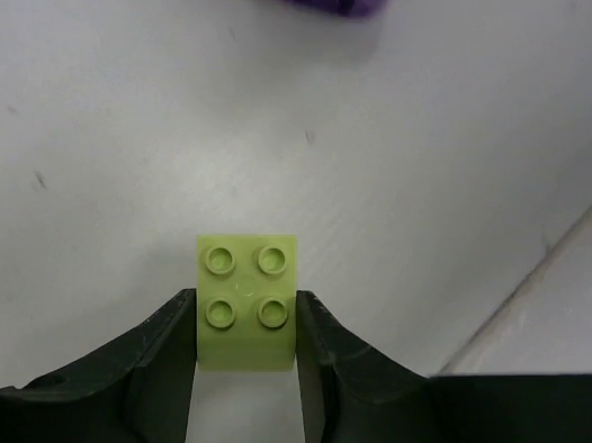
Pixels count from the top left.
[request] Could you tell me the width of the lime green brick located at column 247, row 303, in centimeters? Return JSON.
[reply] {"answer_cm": 3.0}
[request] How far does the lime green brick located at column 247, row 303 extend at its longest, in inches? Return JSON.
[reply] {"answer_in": 1.7}
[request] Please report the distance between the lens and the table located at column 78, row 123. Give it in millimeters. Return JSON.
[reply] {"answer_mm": 204}
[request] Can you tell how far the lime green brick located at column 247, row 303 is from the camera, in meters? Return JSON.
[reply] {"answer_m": 0.134}
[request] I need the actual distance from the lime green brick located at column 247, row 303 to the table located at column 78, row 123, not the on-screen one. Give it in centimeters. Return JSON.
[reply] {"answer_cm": 13.2}
